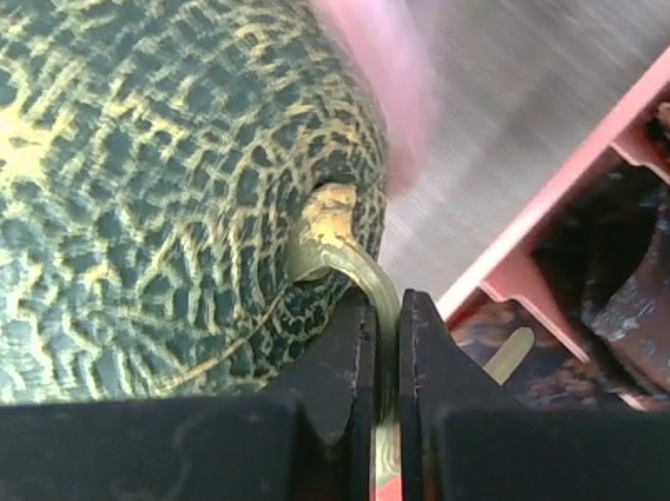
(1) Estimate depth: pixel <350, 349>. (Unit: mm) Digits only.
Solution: 105
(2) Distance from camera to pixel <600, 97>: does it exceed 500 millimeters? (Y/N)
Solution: N
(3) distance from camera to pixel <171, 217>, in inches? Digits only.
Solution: 4.5
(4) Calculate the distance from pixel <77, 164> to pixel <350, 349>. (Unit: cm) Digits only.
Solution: 5.3
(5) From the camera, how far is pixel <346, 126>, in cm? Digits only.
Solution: 13.0
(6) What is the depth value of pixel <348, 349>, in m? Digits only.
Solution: 0.105
